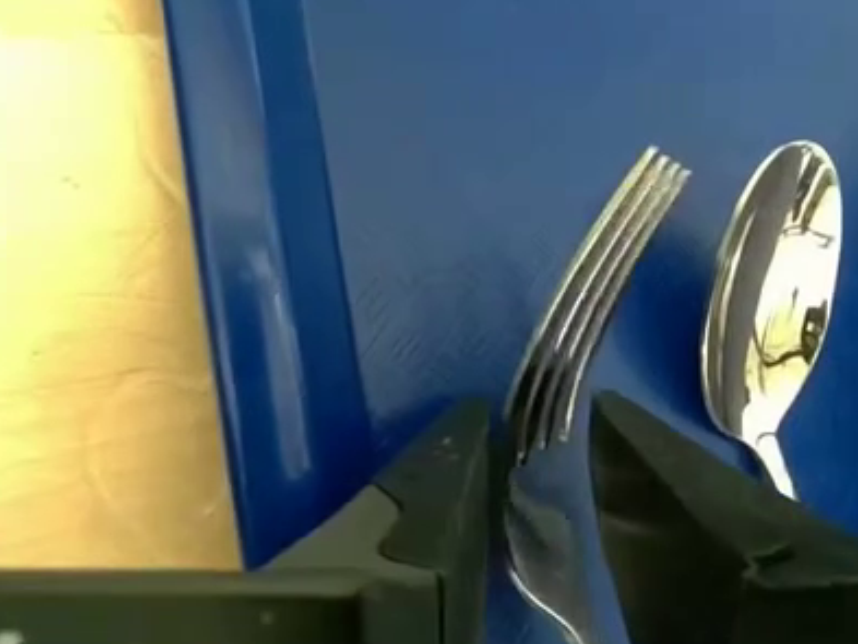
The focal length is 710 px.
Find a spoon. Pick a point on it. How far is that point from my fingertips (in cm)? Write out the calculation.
Where the fingertips would meet: pixel (532, 431), depth ≈ 11.0 cm
Spoon: pixel (778, 249), depth ≈ 12.1 cm
Ahead = object depth − fingertip depth = 12.1 − 11.0 = 1.1 cm
Right of the fingertips ≈ 4.3 cm
Down from the fingertips ≈ -2.9 cm
Total distance = √(ahead² + right² + down²) = √(1.1² + 4.3² + (-2.9)²) = 5.3 cm
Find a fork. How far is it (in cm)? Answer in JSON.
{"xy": [544, 564], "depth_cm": 11.3}
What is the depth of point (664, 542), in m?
0.073
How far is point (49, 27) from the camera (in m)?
0.095
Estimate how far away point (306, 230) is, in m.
0.105
